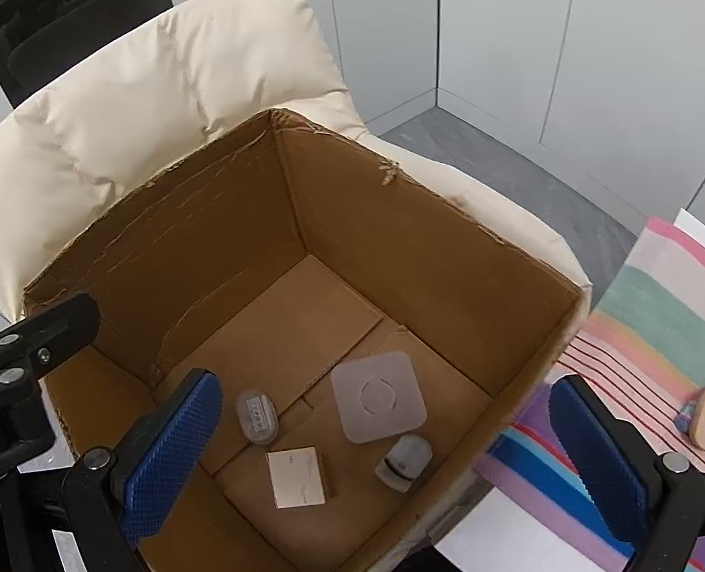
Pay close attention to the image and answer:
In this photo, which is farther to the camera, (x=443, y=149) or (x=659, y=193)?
(x=443, y=149)

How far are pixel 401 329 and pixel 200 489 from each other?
0.26 meters

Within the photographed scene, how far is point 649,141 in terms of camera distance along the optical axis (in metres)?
0.72

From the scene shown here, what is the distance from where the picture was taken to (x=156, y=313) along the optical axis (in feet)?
1.25

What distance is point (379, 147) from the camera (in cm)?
44.3

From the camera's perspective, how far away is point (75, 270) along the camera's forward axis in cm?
27.3

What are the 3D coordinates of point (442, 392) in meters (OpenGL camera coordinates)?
(0.090, -0.110, -0.392)

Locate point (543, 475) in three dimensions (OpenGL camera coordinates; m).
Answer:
(0.165, -0.173, -0.300)

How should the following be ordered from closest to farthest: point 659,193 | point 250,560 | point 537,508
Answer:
point 250,560 < point 537,508 < point 659,193

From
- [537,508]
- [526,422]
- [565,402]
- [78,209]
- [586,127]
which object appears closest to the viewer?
[565,402]

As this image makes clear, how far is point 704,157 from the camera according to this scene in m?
0.61

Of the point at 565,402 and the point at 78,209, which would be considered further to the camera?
the point at 78,209

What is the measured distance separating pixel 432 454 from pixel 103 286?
1.101ft

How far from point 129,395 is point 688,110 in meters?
1.09

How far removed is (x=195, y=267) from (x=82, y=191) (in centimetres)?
16.7

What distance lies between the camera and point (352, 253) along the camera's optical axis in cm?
40.2

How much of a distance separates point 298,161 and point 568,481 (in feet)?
1.26

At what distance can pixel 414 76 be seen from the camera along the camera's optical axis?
1.15m

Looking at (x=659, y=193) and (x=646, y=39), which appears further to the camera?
(x=659, y=193)

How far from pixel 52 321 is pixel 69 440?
0.13 metres

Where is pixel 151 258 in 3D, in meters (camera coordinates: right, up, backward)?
(-0.185, 0.023, -0.335)

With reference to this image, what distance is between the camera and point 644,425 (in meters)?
0.30

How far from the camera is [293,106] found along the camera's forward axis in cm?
44.2
